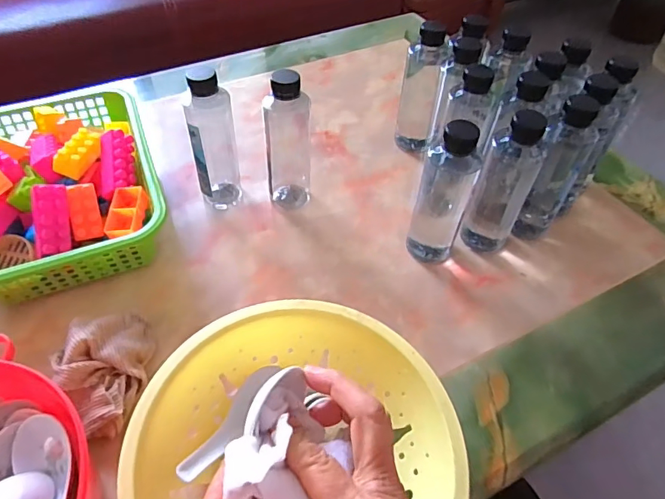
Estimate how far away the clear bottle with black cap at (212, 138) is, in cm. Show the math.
Edges: (202, 66), (221, 209)
Real span: about 17.2 cm
Span in pixels = sqrt((221 - 202)^2 + (209 - 66)^2) = 144 px
Focal length: about 470 px
Depth = focal length * real span / span in pixels = 470 * 17.2 / 144 = 56.1 cm
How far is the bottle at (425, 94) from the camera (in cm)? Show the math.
Edges: (436, 21), (405, 150)
Real span: about 17.7 cm
Span in pixels = sqrt((436 - 405)^2 + (150 - 21)^2) = 133 px
Depth = focal length * real span / span in pixels = 470 * 17.7 / 133 = 62.5 cm
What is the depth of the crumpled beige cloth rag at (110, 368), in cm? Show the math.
Edges: (103, 317), (103, 437)
Real span: about 11.2 cm
Span in pixels = 437 - 317 = 120 px
Depth = focal length * real span / span in pixels = 470 * 11.2 / 120 = 43.9 cm
